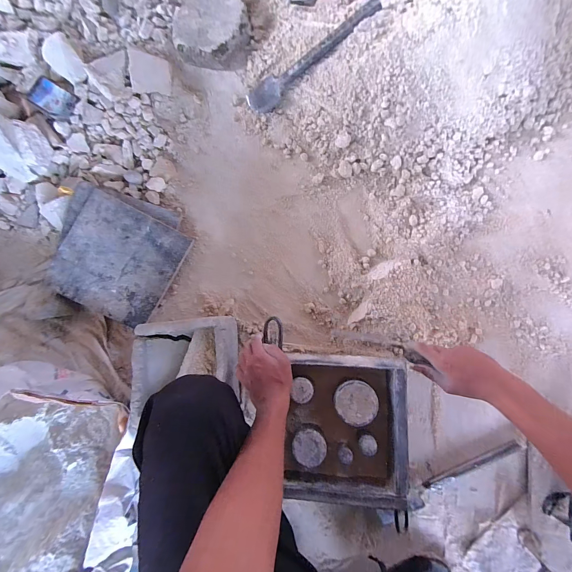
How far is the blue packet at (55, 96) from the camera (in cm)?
68.9
